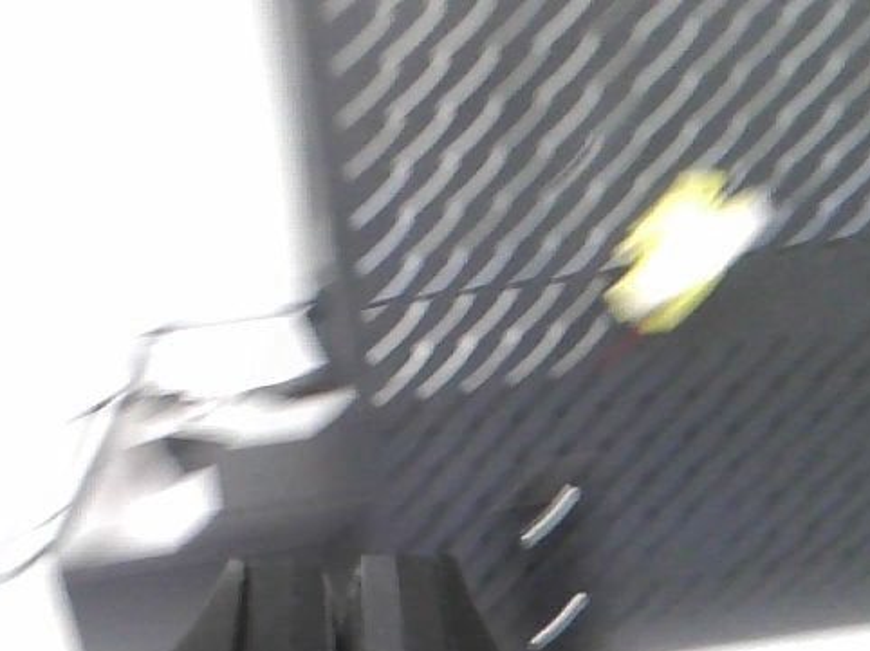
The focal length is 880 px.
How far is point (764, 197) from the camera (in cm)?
30.5
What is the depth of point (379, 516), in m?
0.342
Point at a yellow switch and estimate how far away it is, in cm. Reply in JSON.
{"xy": [686, 253], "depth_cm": 30.6}
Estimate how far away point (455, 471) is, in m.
0.334
